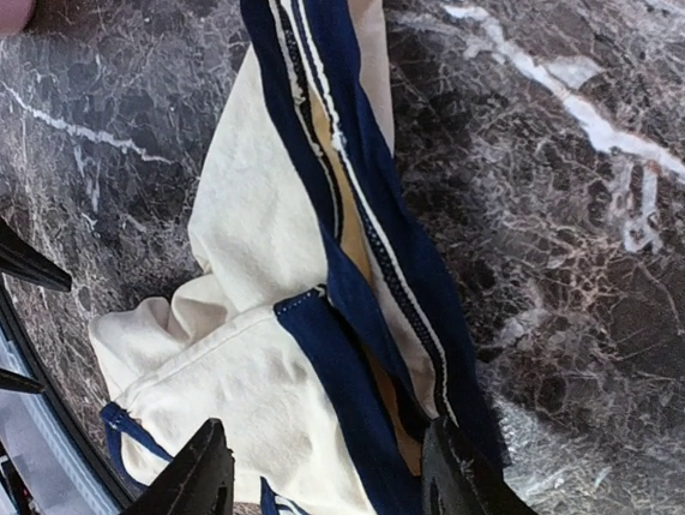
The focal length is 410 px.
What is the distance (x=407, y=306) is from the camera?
0.094m

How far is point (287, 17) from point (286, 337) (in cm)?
8.4

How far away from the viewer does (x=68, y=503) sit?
0.351 metres

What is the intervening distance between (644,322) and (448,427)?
58 mm

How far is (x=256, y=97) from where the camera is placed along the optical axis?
11.6 centimetres

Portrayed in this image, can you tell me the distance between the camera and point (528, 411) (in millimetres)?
103

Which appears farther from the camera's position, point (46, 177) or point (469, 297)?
point (46, 177)

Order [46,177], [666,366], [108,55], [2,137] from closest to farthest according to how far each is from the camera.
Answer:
[666,366]
[108,55]
[46,177]
[2,137]

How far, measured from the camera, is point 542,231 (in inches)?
3.72

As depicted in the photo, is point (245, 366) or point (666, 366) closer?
point (666, 366)

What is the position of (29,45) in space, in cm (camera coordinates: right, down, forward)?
(-23.6, -16.1, 21.9)

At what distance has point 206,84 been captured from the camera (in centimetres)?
13.7

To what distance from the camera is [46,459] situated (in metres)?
0.351

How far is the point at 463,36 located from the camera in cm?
9.4

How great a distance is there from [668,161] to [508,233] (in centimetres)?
4.6

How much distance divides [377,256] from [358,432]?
4.4cm

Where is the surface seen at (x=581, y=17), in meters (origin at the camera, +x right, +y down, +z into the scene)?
(0.060, -0.059, 0.078)

